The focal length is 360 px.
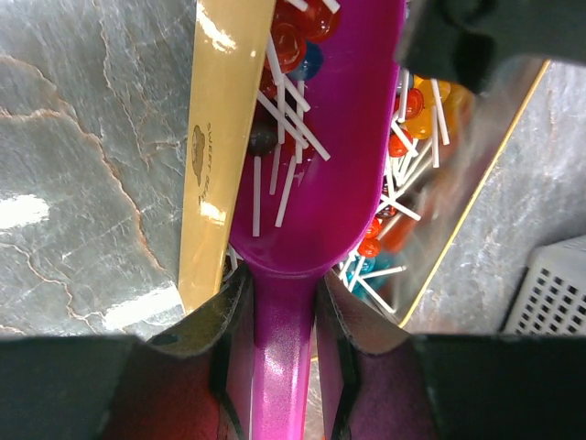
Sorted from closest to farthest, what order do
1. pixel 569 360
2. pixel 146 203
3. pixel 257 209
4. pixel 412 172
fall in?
pixel 569 360, pixel 257 209, pixel 146 203, pixel 412 172

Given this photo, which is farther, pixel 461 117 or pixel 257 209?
pixel 461 117

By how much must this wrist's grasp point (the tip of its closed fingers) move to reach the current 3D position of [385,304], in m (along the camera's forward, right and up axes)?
(0.050, 0.054, -0.026)

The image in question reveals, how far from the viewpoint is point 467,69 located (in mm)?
49

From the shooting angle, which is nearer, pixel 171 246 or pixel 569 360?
pixel 569 360

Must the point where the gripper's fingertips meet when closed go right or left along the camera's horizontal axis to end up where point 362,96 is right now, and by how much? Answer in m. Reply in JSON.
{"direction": "right", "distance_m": 0.026}

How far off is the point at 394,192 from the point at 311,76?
9.0cm

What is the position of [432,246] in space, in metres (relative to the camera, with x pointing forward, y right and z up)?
(0.182, 0.072, -0.013)

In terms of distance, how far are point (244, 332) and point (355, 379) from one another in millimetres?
48

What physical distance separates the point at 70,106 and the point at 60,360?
126 mm

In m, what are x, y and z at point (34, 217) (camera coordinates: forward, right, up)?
(0.139, -0.101, 0.001)

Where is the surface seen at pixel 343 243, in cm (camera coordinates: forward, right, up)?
(12.1, 1.8, -0.8)

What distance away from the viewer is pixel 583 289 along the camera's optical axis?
0.969 feet

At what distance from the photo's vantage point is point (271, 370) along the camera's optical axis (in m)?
0.126

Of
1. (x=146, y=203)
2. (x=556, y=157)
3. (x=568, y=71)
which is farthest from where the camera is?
(x=556, y=157)

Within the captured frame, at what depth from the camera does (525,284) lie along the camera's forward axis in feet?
1.152

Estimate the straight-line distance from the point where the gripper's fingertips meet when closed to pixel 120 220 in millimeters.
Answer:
76

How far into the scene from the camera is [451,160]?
172 millimetres

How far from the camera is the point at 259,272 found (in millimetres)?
118

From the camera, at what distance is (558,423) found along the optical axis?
0.030m

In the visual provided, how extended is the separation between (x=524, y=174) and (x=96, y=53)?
30.5 cm

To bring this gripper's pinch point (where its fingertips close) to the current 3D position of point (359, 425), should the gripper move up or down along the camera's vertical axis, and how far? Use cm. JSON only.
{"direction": "down", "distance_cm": 1.8}

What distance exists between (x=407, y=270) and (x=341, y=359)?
13.0 cm

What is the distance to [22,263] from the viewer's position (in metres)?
0.144

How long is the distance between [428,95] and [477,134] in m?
0.028

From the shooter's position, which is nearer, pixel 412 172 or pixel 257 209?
pixel 257 209

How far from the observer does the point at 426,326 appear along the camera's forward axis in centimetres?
31.4
